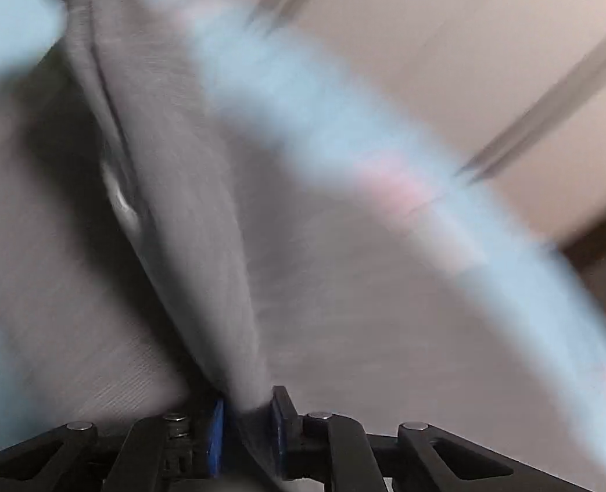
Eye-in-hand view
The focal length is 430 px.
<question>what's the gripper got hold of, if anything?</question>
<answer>It's pinching a fold of gray cloth.</answer>
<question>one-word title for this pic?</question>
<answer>Fabric</answer>
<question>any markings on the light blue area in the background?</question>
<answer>blurry pink and white patches</answer>
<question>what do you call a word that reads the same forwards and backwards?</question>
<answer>It's called a palindrome.</answer>
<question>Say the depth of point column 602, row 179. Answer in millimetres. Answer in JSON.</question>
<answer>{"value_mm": 1178}</answer>
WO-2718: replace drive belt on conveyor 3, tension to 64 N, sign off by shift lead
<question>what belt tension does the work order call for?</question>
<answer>The work order calls for a belt tension of 64 N.</answer>
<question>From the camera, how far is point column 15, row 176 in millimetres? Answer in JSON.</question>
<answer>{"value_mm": 152}</answer>
